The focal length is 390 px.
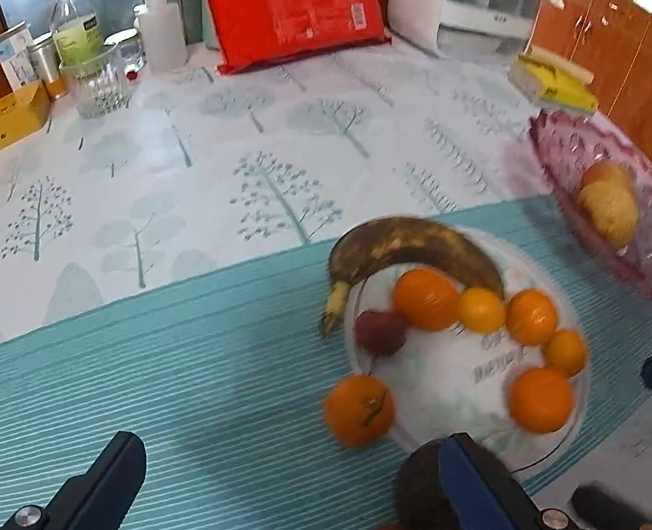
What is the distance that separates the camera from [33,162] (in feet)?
1.182

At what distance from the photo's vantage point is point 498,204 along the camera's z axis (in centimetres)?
34.9

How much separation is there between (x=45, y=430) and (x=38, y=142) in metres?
0.396

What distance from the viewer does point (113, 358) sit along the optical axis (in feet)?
0.734

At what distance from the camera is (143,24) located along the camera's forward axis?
1.407ft

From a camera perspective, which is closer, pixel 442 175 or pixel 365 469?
pixel 365 469

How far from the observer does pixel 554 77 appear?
1.613ft

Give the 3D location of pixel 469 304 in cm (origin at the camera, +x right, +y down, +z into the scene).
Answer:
(9.7, 2.4, 24.6)

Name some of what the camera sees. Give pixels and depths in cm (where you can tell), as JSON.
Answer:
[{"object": "small red fruit", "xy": [381, 334], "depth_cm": 22.2}, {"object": "white plate", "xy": [471, 371], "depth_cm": 24.0}, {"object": "pear", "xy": [609, 212]}, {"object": "dark avocado", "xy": [424, 502], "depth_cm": 14.9}, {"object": "red package", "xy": [296, 15], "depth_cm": 45.4}, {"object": "apple", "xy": [602, 174]}]

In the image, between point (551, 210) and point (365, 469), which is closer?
point (365, 469)

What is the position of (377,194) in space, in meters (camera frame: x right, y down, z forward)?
(0.046, -0.063, 0.336)

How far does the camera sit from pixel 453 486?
0.095 metres

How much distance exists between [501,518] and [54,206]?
0.411m

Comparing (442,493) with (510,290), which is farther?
(510,290)

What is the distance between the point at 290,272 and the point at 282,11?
39.1cm

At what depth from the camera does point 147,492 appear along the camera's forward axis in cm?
17.4

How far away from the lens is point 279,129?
38.9 cm

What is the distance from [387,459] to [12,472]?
0.251 m
